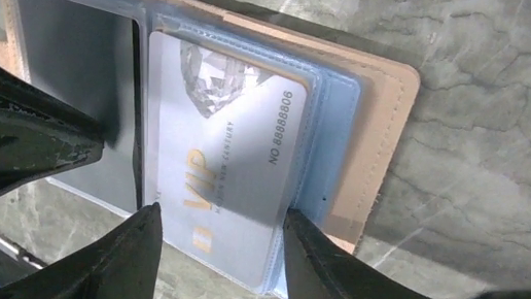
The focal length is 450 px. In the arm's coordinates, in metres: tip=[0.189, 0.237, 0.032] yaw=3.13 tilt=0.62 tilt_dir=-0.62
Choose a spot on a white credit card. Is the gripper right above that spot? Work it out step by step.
White credit card: pixel (224, 110)
Going straight down, the gripper lands at: (232, 204)
Gap right in the image ~ -0.001 m
Gap up in the image ~ 0.035 m
Image right, in the arm's axes = (cos(yaw), sin(yaw)) = (cos(3.13), sin(3.13)) = (-1.000, 0.012)
Image up, in the arm's axes = (-sin(yaw), cos(yaw)) = (-0.012, -1.000)
Move = gap right * image right + gap up * image up = -0.001 * (-1.000, 0.012) + 0.035 * (-0.012, -1.000) = (0.001, -0.035) m
Goal = tip + move = (0.189, 0.237) + (0.001, -0.035) = (0.190, 0.202) m
Distance to move = sqrt(0.001**2 + (-0.035)**2) = 0.035 m
Lined up (within 0.02 m)? 0.035 >= 0.02, so no
